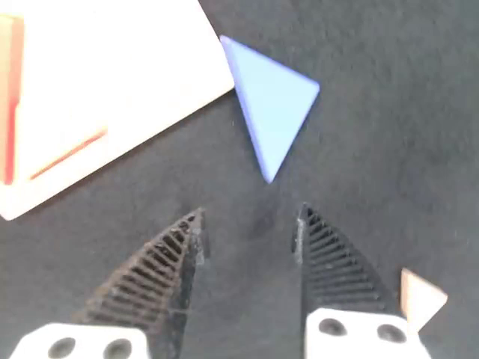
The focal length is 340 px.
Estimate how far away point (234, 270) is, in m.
0.189
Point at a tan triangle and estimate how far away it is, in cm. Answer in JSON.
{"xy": [423, 295], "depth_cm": 20.2}
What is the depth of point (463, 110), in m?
0.169
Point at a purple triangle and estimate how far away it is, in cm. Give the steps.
Location: (271, 112)
Opposite edges: (241, 110), (318, 86)
Apparent size = sqrt((318 - 241)^2 + (110 - 86)^2) = 81 px
Real size: about 3.6 cm
Distance from the camera = focal length * real size / apparent size = 340 * 3.6 / 81 = 15.1 cm
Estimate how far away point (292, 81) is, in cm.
15.0
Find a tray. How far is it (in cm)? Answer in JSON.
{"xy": [150, 98], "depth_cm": 15.0}
